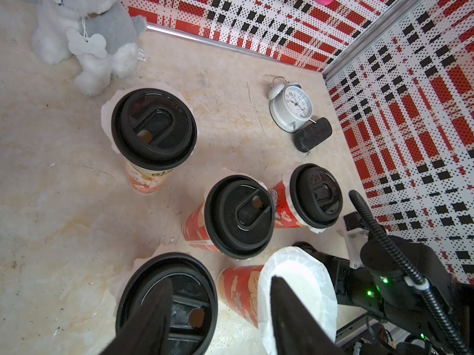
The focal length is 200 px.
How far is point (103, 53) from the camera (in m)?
0.32
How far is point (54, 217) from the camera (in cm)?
29.8
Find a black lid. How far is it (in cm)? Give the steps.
Position in the image: (153, 123)
Opposite edges: (154, 88), (154, 170)
Size in pixels = 170 - 88 = 82 px
Real size ≈ 8.2 cm
Distance = focal length * real size / size in pixels = 200 * 8.2 / 82 = 20.0 cm
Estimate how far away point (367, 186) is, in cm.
70.4
